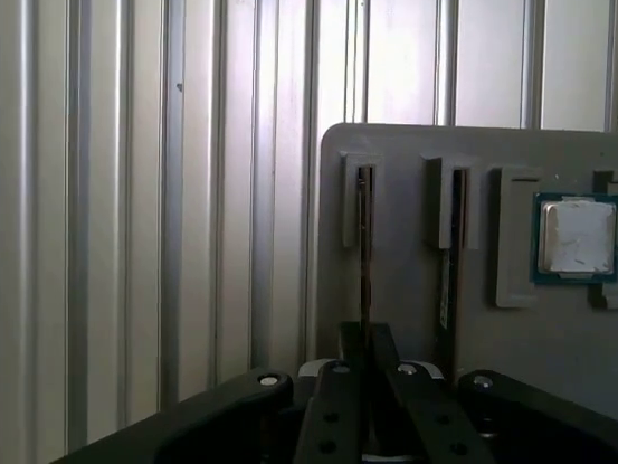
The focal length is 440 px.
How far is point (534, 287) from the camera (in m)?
0.190
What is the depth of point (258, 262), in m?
0.192
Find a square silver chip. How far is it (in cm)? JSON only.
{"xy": [576, 235], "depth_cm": 17.7}
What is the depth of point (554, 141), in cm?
18.8
